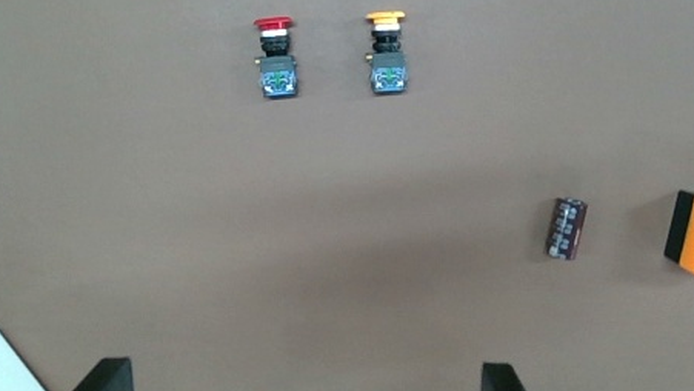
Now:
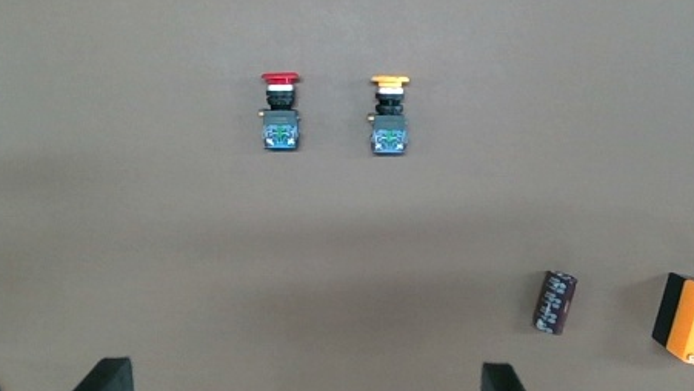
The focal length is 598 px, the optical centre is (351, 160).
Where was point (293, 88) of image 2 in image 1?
[287, 33]
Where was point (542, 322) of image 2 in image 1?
[555, 249]
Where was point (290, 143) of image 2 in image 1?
[289, 90]
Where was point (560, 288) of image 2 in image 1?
[571, 214]
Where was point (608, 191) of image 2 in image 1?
[613, 113]
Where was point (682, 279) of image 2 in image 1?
[692, 195]
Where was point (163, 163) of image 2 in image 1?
[162, 121]
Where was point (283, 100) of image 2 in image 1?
[279, 46]
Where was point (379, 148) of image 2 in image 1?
[379, 87]
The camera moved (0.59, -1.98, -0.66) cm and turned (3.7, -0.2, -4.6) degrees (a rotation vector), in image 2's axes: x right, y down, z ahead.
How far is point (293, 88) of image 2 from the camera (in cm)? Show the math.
In image 1: (287, 33)
Lens distortion: small
Without the rotation = (287, 33) rotated by (-3.7, 0.2, 4.6) degrees = (299, 68)
Shift in y = 68 - 88 = -20 px
Pixels from centre = 68 - 160 = -92 px
Depth = (focal length * move down - pixels from centre * move ahead) / shift = (598 * (-1.98) - (-92) * (-0.66)) / (-20) = (-1184.04 - 60.72) / (-20) = -1244.76 / (-20) = 62.2 cm
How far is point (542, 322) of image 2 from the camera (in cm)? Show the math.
In image 1: (555, 249)
Lens distortion: small
Without the rotation = (555, 249) rotated by (-3.7, 0.2, 4.6) degrees = (550, 305)
Shift in y = 305 - 322 = -17 px
Pixels from centre = 305 - 160 = 145 px
Depth = (focal length * move down - pixels from centre * move ahead) / shift = (598 * (-1.98) - 145 * (-0.66)) / (-17) = (-1184.04 - (-95.7)) / (-17) = -1088.34 / (-17) = 64.0 cm
